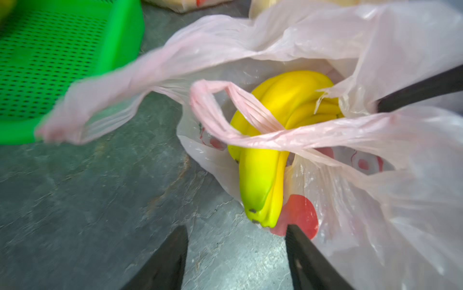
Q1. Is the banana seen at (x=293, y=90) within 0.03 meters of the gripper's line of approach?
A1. Nope

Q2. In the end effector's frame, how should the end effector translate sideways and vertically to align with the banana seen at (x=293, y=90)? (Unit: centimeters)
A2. The alignment correction needed for the banana seen at (x=293, y=90) in the tool frame is 5.3 centimeters right and 6.2 centimeters up.

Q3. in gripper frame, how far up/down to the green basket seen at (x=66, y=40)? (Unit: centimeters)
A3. It's 10.7 centimeters up.

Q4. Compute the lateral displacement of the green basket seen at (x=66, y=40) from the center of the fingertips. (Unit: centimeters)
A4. It's 25.2 centimeters left.

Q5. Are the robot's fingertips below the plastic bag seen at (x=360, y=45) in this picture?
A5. Yep.

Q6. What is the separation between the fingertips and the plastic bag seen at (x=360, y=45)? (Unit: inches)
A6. The gap is 5.7 inches.

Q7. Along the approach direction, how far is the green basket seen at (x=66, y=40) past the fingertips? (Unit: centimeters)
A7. Looks like 22.1 centimeters.

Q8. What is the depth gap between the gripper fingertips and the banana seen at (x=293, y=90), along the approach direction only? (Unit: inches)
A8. Around 3.4 inches to go.

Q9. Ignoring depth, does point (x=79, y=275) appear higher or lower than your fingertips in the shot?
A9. In the shot, point (x=79, y=275) appears lower than the fingertips.

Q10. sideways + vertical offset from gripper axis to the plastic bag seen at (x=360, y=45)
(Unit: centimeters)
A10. It's 8.8 centimeters right and 9.4 centimeters up in the gripper's frame.

